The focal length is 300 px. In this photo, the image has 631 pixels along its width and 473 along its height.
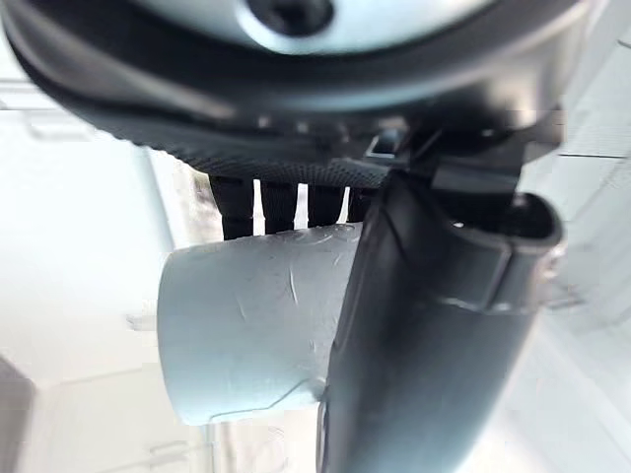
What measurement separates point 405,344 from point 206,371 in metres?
0.069

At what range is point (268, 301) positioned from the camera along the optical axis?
0.097m

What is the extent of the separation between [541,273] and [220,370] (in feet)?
0.295

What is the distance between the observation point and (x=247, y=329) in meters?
0.095

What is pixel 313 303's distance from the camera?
9.7 cm

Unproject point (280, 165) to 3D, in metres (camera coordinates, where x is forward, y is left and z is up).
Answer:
(0.076, 0.012, 0.021)

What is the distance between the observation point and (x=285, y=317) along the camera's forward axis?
96 mm

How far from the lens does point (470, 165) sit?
5.2cm

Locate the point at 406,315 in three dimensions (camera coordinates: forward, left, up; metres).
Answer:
(0.055, -0.014, -0.013)

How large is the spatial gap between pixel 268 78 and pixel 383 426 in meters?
0.071

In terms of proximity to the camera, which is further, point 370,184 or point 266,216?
point 266,216

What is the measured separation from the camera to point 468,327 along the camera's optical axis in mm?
52

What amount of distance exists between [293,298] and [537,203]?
0.231 feet

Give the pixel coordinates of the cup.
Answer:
(246, 331)

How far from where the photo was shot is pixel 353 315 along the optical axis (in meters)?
0.066

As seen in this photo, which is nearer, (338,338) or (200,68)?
(200,68)

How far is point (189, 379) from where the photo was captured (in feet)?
0.315

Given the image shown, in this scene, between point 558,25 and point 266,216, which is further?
point 266,216
